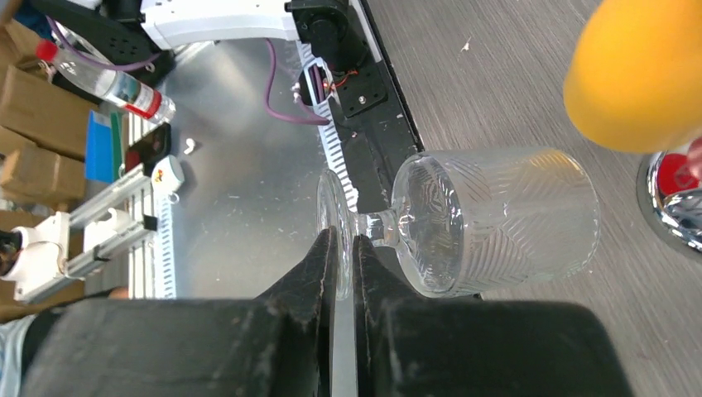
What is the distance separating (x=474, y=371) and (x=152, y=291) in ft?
2.39

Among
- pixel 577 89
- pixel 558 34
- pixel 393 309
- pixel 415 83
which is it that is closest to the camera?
pixel 393 309

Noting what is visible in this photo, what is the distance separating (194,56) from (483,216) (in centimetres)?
81.0

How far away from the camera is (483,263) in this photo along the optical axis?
0.14 m

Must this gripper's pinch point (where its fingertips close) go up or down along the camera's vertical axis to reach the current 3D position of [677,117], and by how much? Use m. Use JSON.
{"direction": "up", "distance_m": 0.054}

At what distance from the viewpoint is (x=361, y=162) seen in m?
0.50

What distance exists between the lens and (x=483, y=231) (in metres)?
0.14

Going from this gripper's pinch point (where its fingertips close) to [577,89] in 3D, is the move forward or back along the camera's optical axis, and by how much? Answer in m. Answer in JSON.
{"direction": "forward", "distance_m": 0.045}

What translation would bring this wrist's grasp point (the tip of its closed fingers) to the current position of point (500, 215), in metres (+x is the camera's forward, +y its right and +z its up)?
(-0.007, 0.062, 0.011)

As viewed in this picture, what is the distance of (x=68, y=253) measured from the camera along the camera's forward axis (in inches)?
30.18

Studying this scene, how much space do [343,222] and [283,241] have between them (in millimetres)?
405

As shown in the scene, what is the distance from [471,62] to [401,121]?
0.12 meters

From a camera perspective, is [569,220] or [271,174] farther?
[271,174]

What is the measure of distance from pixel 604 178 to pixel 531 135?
0.09 meters

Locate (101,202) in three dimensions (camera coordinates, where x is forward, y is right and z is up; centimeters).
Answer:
(75.7, -53.8, -0.5)

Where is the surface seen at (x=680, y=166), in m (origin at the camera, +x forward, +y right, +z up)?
(0.321, 0.297, 0.030)

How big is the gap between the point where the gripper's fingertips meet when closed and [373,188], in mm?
335

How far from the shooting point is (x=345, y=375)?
434 millimetres

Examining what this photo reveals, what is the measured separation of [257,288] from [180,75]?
526mm

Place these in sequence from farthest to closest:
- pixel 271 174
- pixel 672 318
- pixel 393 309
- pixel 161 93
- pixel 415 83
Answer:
pixel 161 93 > pixel 271 174 > pixel 415 83 > pixel 672 318 > pixel 393 309

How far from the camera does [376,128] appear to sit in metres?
0.51

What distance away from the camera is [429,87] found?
486 mm

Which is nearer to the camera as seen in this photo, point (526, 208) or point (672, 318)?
point (526, 208)

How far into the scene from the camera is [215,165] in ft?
2.11

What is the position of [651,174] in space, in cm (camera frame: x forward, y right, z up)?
(33.3, 28.1, 2.4)

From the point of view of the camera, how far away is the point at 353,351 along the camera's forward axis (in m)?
0.44

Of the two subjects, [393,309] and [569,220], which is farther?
[569,220]
